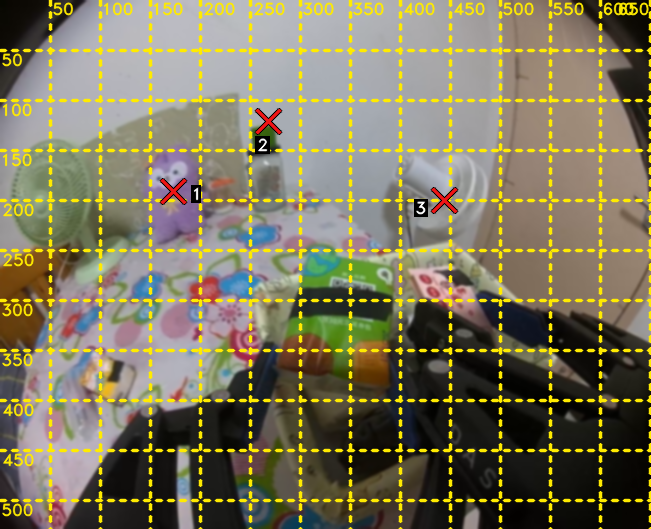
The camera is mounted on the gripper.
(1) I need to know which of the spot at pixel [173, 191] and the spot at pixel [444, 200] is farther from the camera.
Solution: The spot at pixel [444, 200] lies farther out.
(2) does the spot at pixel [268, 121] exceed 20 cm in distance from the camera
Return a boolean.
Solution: True
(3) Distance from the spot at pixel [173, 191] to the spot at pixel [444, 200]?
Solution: Roughly 69.0 cm in a straight line.
